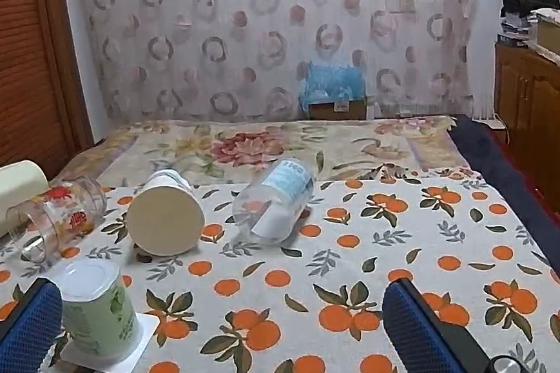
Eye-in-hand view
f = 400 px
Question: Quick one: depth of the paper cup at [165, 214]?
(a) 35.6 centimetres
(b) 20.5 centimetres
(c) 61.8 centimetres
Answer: (a) 35.6 centimetres

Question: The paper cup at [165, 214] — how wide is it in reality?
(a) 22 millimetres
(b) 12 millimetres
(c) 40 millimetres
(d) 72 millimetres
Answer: (d) 72 millimetres

